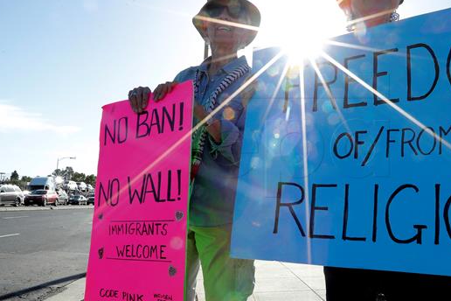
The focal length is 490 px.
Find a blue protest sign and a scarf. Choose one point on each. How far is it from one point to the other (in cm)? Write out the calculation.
Blue protest sign: at (428, 147), depth ≈ 132.9 cm
Scarf: at (210, 108), depth ≈ 175.5 cm
Offset across the image ≈ 67.7 cm
Depth offset = 175.5 − 132.9 = 42.6 cm
Straight-line distance = √(offset across the image² + depth offset²) = √(67.7² + 42.6²) = 80.0 cm
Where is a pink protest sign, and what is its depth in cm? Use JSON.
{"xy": [142, 206], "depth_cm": 163.4}
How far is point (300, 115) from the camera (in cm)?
150.4
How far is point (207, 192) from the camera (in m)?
1.73
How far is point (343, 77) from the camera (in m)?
1.49
